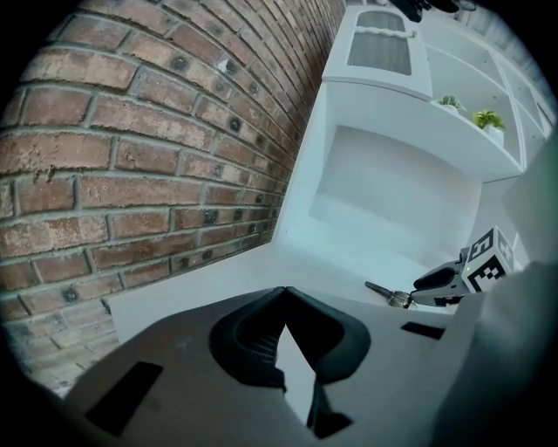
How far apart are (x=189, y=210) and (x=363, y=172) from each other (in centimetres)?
65.0

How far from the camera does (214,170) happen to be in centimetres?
27.1

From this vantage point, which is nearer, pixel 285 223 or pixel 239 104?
pixel 239 104

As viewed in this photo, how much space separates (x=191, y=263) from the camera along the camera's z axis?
12.02 inches

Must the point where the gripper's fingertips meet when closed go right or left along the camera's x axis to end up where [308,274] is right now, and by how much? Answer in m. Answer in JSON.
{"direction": "right", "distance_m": 0.052}

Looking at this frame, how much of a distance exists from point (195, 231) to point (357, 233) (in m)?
0.61

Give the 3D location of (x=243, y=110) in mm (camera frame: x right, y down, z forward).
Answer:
(-92, -274, 256)

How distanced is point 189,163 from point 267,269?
26.2cm

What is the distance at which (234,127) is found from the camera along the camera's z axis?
26.1 centimetres

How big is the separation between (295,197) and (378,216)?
406 mm

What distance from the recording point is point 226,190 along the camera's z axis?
32.6cm

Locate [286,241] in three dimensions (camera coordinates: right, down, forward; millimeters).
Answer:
(15, 58, 422)

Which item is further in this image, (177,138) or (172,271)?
(172,271)

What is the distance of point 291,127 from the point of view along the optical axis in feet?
1.46

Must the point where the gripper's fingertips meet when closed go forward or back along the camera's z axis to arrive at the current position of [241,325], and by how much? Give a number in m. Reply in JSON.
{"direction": "back", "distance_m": 0.053}

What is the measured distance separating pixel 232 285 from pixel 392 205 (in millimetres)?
642

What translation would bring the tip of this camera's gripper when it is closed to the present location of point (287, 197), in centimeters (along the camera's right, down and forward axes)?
(0.7, -12.1, 23.2)

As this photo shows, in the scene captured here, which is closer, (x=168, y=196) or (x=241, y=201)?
(x=168, y=196)

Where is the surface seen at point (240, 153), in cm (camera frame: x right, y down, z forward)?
(-10.8, -18.2, 31.1)

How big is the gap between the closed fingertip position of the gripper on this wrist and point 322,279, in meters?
0.20

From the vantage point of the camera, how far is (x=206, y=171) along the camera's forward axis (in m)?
0.26

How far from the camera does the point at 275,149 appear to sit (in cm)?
42.6

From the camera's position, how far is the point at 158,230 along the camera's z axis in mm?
207

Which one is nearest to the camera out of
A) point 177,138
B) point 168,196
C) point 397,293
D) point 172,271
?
point 177,138

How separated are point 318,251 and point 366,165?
0.44 m

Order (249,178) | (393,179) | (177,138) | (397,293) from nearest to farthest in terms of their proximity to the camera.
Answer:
1. (177,138)
2. (397,293)
3. (249,178)
4. (393,179)

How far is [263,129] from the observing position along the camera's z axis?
0.34 m
